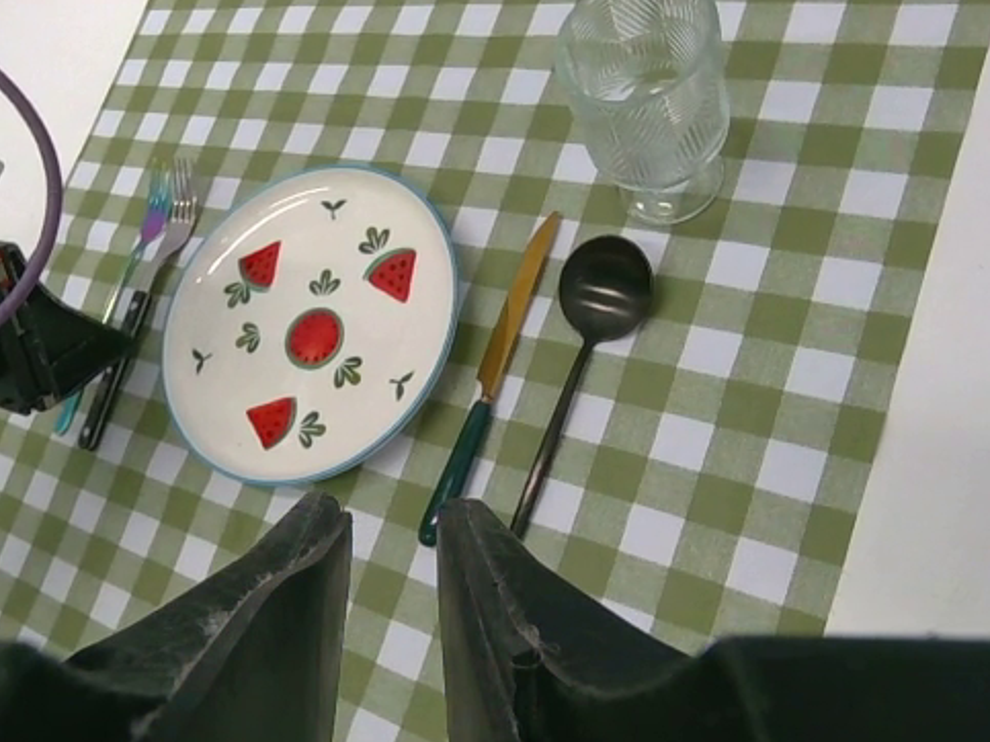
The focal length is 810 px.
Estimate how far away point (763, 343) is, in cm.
38.6
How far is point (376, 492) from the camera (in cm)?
45.0
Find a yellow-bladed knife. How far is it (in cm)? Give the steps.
Location: (503, 341)
Edge pixels: (428, 546), (552, 214)
Size in pixels = √((552 − 428)² + (546 − 214)²) = 354 px
Actual size ≈ 19.6 cm
Distance = focal length × actual size ÷ size in pixels = 810 × 19.6 ÷ 354 = 44.8 cm
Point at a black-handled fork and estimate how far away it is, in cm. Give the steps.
Location: (185, 214)
Edge pixels: (98, 445), (192, 172)
Size in pixels = √((192 − 98)² + (445 − 172)²) = 289 px
Actual size ≈ 20.9 cm
Distance = focal length × actual size ÷ size in pixels = 810 × 20.9 ÷ 289 = 58.6 cm
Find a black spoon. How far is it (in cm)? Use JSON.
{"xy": [607, 285], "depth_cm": 40.3}
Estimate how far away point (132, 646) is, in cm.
7.6
